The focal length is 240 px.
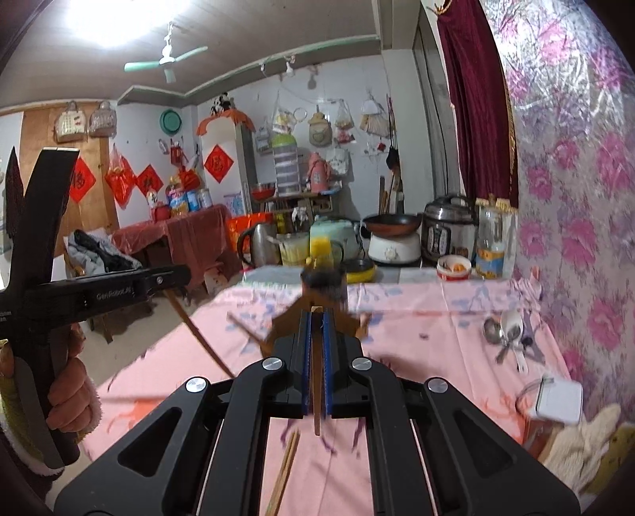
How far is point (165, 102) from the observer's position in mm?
2174

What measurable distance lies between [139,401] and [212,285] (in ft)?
6.166

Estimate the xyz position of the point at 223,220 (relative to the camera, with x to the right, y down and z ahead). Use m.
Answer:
(-0.910, -0.324, 2.219)

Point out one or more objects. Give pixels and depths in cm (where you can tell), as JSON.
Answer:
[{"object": "pink tablecloth", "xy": [437, 357], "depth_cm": 41.6}, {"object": "pan", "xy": [391, 222]}, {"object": "wooden chopstick", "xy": [316, 397]}, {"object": "kettle", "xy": [258, 242], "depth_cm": 114.6}, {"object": "white box", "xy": [560, 401]}]

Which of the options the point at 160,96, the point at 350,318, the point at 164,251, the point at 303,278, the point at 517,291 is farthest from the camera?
the point at 160,96

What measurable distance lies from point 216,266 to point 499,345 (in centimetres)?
223.7

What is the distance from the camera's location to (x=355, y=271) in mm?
817

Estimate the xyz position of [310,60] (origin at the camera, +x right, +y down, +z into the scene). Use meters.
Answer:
(-0.070, -2.035, 1.975)

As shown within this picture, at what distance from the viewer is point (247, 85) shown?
237.5 cm

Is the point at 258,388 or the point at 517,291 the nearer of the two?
the point at 258,388

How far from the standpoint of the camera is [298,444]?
28.6 cm

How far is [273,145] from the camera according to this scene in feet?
7.162

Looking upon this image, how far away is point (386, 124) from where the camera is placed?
2.129 metres

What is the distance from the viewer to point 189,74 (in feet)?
5.775

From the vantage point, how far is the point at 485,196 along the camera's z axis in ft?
2.670

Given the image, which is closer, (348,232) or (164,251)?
(348,232)

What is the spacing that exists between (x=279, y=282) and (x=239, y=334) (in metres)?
0.330

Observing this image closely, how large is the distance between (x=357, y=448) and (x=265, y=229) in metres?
1.021
